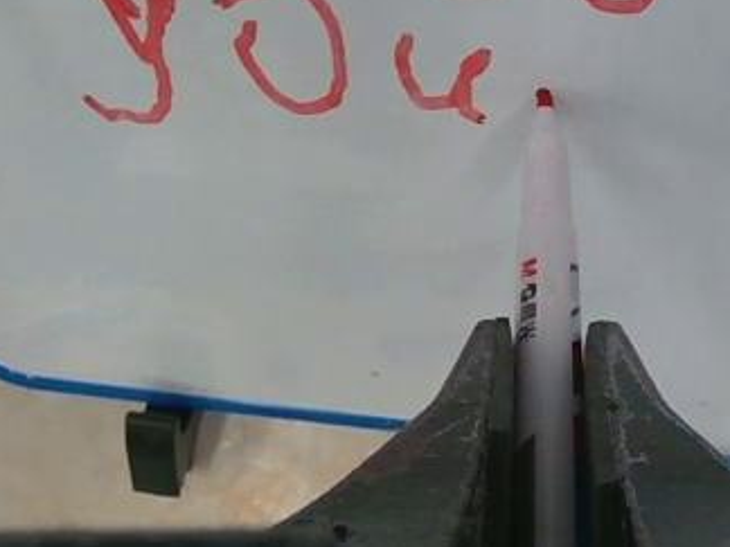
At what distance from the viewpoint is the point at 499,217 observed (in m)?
0.207

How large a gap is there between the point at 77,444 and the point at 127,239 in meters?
0.102

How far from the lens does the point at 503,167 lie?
0.641 ft

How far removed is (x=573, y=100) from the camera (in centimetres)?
17.8

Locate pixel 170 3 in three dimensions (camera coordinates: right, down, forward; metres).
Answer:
(-0.033, -0.048, 0.180)

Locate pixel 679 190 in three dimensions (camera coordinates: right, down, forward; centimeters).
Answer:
(6.4, -1.7, 19.0)

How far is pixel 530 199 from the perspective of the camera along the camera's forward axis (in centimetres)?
16.3

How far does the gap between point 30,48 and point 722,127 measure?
0.130 metres

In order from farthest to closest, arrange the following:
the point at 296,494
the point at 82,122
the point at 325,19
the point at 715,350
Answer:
the point at 296,494, the point at 715,350, the point at 82,122, the point at 325,19

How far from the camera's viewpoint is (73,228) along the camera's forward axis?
237mm

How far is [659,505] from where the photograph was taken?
0.076 metres

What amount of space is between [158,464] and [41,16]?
0.139 meters

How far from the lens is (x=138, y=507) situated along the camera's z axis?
313 mm

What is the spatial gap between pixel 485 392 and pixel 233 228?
0.129 m

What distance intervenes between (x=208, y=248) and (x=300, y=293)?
2.4 cm

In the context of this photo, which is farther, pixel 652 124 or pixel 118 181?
pixel 118 181

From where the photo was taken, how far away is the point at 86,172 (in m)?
0.220

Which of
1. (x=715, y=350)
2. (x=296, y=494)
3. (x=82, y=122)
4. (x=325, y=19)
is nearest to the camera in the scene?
(x=325, y=19)

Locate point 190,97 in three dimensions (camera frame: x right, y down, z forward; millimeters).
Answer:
(-32, -34, 198)

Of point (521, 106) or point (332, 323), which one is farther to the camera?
point (332, 323)

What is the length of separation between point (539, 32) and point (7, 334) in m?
0.172

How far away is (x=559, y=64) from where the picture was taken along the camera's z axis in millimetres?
171

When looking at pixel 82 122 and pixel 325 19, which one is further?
pixel 82 122
